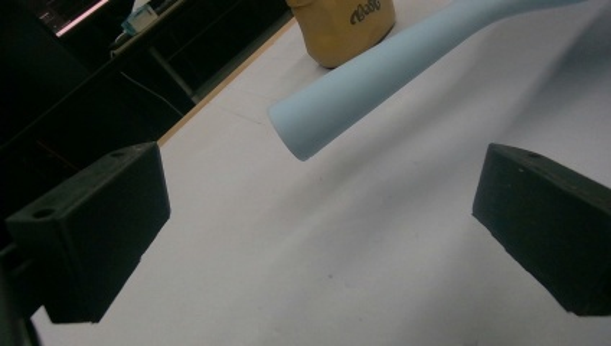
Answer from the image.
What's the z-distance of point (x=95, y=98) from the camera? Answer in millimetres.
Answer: 1400 millimetres.
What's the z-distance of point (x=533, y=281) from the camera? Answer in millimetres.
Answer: 103 millimetres.
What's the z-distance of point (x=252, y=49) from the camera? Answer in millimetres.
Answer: 1704 millimetres.
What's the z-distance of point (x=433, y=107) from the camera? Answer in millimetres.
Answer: 184 millimetres.
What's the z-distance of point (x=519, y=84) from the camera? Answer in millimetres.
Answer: 162 millimetres.
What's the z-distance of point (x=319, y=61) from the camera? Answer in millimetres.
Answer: 283 millimetres.
